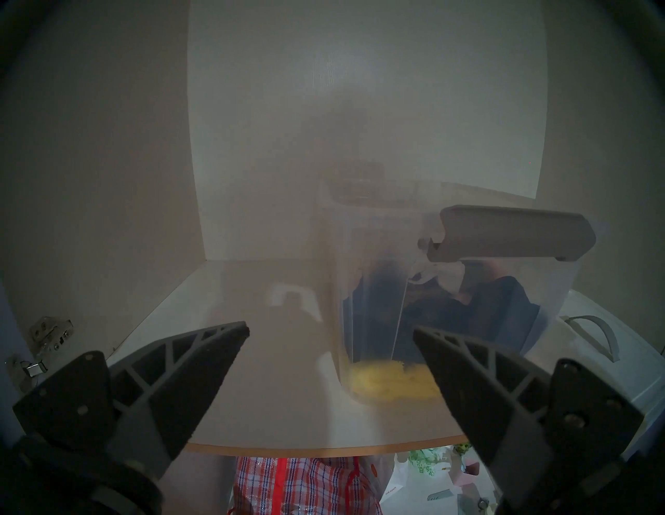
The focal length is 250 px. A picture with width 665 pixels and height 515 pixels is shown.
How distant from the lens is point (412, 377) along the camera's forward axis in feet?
0.875

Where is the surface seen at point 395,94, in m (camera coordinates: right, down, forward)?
(0.158, -0.397, 0.583)

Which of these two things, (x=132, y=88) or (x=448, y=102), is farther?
(x=448, y=102)

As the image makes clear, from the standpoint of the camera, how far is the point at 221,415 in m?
0.250

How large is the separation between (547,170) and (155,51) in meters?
1.004

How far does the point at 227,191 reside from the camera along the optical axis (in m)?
0.642

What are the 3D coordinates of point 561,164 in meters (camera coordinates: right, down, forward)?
(0.620, -0.247, 0.571)

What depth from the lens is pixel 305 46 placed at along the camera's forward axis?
530 mm

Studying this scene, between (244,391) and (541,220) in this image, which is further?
(244,391)

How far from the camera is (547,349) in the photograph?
1.067ft

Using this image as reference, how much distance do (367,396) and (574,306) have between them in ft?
1.573

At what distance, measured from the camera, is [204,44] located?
0.504 m

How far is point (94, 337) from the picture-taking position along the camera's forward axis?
30.1cm

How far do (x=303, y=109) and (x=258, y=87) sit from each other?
118 millimetres

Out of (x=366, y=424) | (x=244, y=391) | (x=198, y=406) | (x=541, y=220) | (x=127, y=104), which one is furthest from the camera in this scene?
(x=127, y=104)

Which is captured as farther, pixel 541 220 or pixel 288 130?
pixel 288 130

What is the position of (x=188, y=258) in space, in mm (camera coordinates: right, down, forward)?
(-357, 7, 608)

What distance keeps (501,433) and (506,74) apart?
854mm

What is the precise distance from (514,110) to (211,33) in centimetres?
80.7

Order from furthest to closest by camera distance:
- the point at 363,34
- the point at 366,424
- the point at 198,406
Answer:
the point at 363,34 > the point at 366,424 > the point at 198,406

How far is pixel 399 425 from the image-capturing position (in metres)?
0.243

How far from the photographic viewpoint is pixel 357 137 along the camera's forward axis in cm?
61.8

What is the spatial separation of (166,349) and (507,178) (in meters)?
0.860
